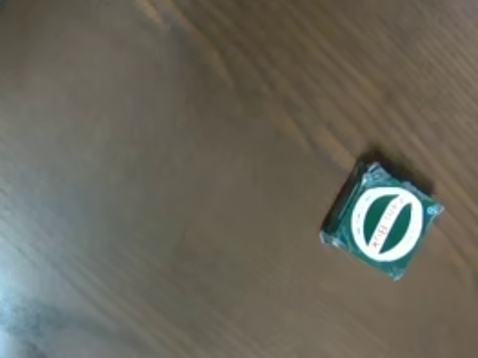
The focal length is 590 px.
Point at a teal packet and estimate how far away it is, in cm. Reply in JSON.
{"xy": [380, 217], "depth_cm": 41.2}
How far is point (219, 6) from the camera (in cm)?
40.5
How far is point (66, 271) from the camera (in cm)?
40.3
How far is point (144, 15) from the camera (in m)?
0.40
